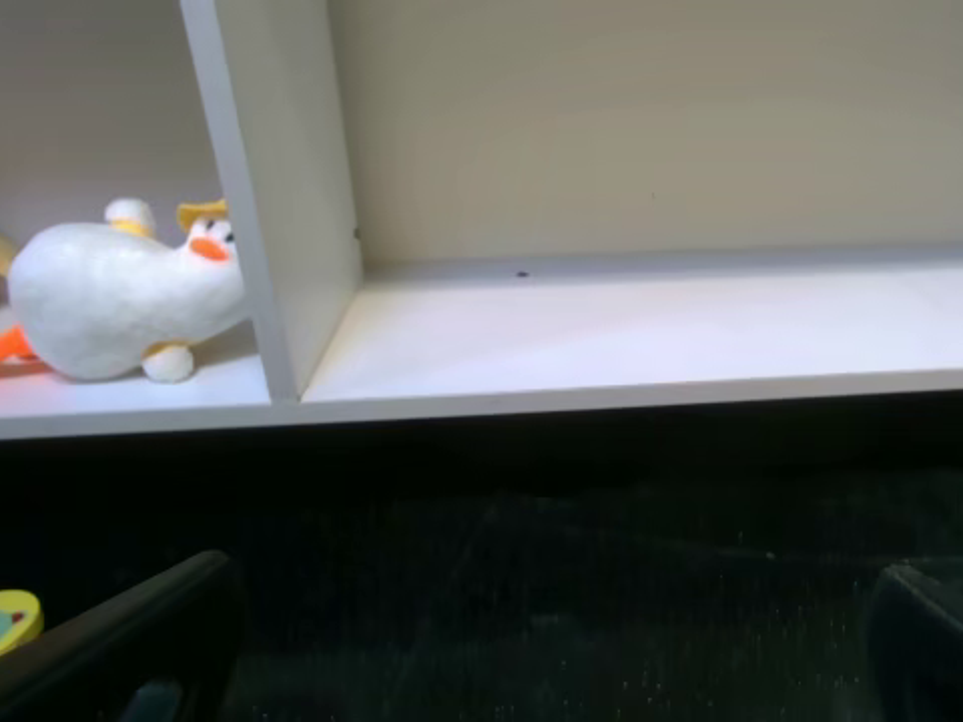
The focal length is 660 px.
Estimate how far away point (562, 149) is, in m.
0.45
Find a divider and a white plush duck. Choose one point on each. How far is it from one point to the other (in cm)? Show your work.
Divider: at (261, 39), depth ~ 28.1 cm
White plush duck: at (119, 297), depth ~ 30.1 cm
Gap in the image plane ~ 13.2 cm
Depth gap = 30.1 - 28.1 = 2.0 cm
Distance = sqrt(gap in the image plane**2 + depth gap**2) = sqrt(13.2**2 + 2.0**2) = 13.4 cm
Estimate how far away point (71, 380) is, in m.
0.32
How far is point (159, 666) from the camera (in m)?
0.08
